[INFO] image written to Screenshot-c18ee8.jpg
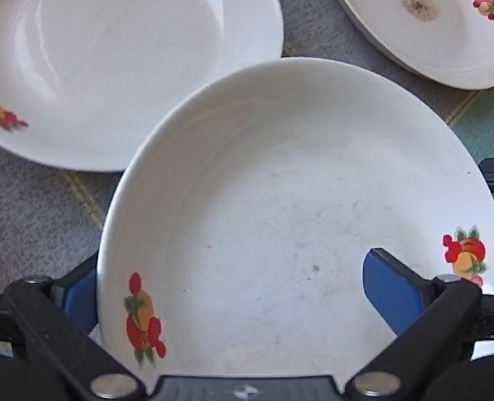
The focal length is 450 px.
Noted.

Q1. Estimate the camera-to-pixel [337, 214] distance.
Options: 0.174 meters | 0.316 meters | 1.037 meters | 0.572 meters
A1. 0.174 meters

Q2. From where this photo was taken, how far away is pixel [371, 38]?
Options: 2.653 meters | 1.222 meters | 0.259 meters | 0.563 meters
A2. 0.259 meters

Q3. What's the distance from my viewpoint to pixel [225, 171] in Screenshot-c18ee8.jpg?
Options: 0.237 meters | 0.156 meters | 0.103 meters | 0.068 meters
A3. 0.156 meters

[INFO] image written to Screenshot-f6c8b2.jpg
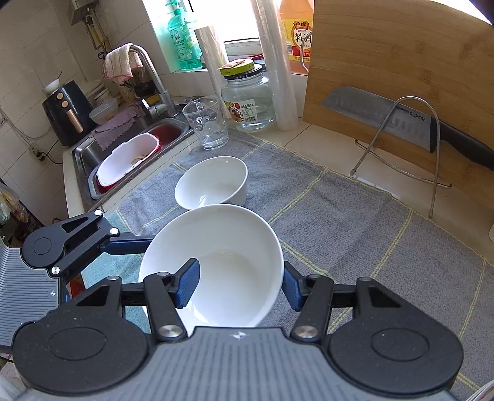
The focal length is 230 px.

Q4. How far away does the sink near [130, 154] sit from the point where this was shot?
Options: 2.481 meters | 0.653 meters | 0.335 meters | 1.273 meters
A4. 0.653 meters

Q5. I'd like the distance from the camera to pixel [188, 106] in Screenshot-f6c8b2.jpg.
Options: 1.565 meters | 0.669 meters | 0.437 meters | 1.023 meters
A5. 0.437 meters

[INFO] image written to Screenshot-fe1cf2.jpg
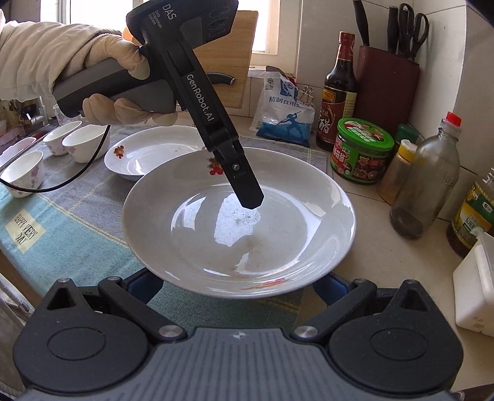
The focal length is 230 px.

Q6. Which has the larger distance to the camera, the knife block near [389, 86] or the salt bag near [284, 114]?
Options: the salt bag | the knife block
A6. the salt bag

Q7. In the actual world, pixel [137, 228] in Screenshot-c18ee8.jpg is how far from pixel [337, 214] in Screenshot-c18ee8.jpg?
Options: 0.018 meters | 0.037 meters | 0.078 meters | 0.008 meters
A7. 0.078 meters

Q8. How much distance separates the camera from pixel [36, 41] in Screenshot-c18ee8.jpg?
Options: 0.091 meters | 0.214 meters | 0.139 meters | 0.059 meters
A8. 0.214 meters

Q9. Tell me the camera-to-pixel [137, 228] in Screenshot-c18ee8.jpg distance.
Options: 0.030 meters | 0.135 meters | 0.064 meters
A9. 0.135 meters

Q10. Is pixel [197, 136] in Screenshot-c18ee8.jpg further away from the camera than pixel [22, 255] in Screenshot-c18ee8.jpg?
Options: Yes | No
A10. No

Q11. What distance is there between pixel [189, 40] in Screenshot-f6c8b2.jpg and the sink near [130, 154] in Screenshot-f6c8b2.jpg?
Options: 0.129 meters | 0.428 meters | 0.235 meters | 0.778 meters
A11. 0.428 meters

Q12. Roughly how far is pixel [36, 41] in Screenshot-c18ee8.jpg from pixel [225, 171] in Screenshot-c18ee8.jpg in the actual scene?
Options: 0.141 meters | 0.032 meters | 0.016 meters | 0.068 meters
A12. 0.141 meters

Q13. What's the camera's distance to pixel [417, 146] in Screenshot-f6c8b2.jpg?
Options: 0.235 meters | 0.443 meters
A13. 0.235 meters

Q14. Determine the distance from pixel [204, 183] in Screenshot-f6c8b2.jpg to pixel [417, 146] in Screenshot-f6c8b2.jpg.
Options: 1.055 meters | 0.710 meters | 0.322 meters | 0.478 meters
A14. 0.322 meters

